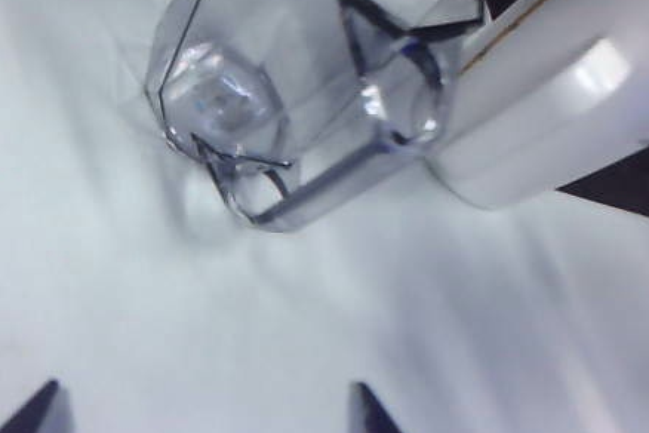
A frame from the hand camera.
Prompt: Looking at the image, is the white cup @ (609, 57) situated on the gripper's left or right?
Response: right

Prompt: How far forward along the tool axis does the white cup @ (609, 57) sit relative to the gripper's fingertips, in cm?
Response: 14.9

